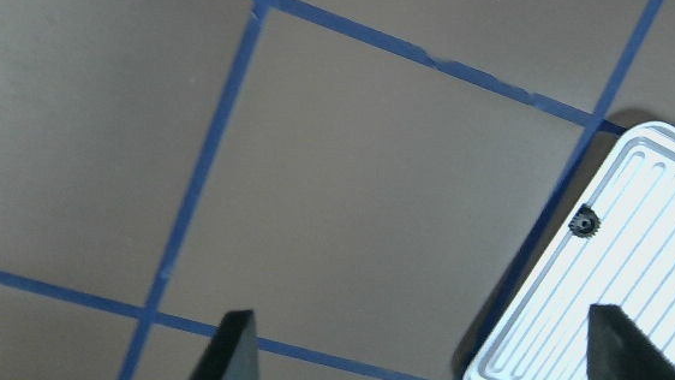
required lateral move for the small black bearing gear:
Right.
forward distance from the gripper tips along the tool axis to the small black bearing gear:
8.9 inches.
